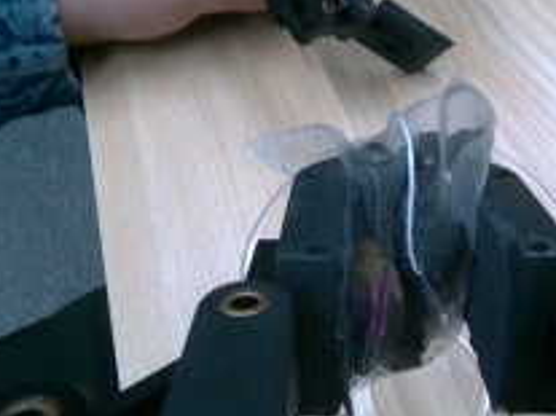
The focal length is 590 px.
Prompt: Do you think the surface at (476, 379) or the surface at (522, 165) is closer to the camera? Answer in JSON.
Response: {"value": "surface at (476, 379)"}

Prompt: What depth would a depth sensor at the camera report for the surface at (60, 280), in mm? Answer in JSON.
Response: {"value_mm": 1037}

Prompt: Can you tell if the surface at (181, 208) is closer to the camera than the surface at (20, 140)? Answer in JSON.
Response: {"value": true}

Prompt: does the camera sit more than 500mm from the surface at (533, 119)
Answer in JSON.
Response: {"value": false}

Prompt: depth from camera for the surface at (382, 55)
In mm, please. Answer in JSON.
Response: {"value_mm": 248}

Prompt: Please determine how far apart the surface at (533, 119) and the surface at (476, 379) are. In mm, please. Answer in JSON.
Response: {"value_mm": 113}

